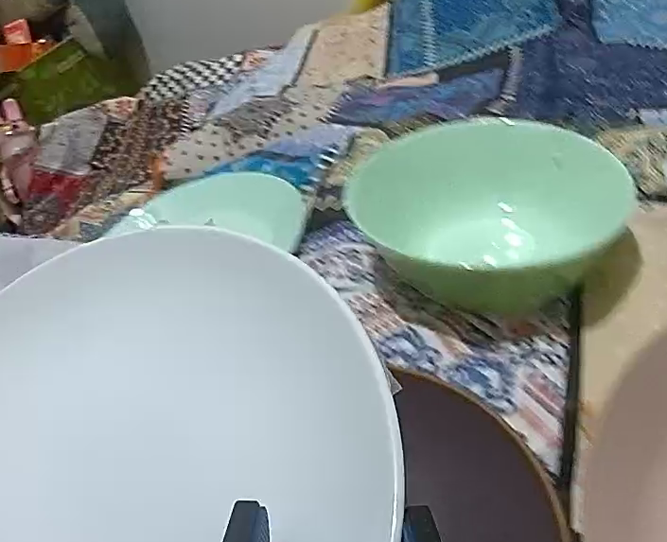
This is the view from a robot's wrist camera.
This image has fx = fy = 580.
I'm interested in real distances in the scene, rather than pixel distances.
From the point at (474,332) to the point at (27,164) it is 1070 millimetres.
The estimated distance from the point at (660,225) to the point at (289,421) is 256 millimetres.
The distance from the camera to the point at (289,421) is 136 millimetres.
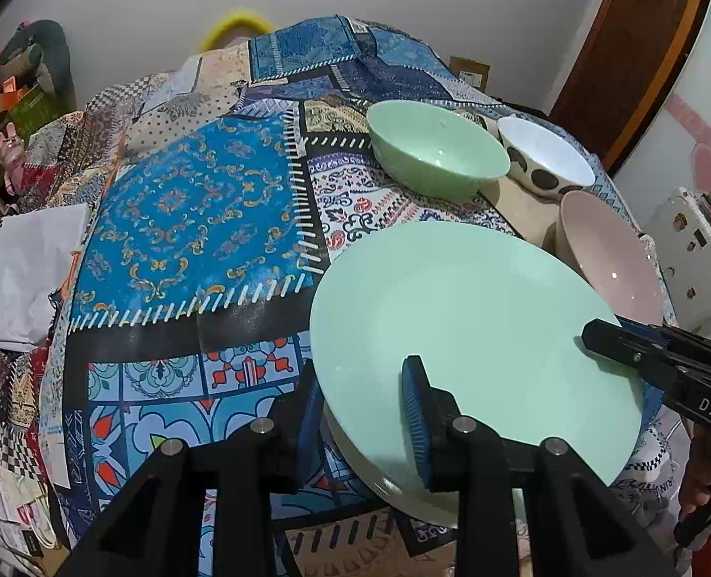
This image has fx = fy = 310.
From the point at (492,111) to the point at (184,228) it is 538 millimetres.
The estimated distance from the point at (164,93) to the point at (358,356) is 716 millimetres.
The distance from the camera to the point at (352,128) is 300 millimetres.
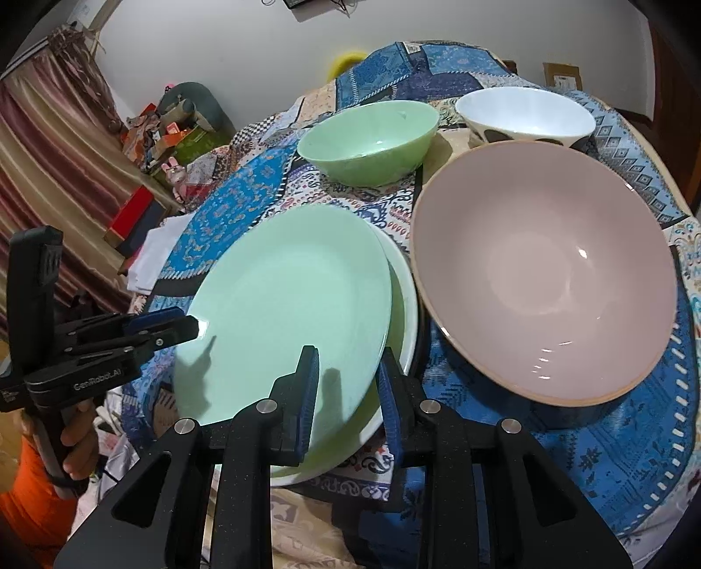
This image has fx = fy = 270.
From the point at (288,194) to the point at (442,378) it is 263 millimetres.
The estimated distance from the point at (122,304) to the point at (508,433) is 1909 millimetres.
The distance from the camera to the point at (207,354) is 183 millimetres.
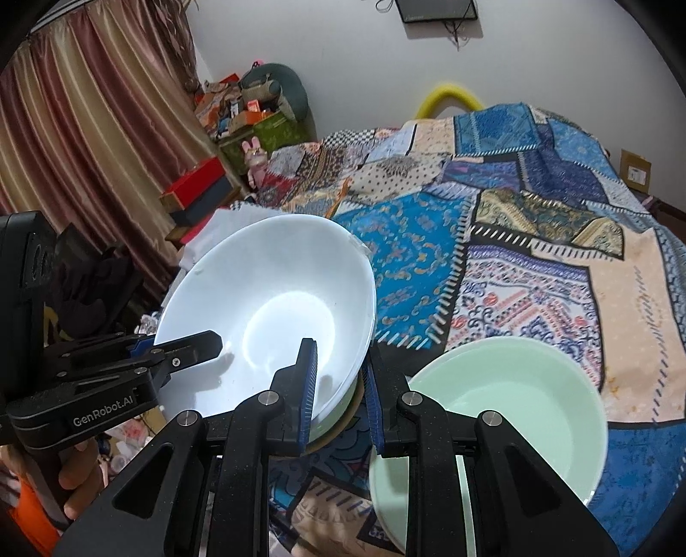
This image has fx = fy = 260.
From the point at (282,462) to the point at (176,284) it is 798 millimetres.
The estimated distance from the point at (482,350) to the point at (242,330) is 187 millimetres.
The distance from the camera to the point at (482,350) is 185 millimetres.
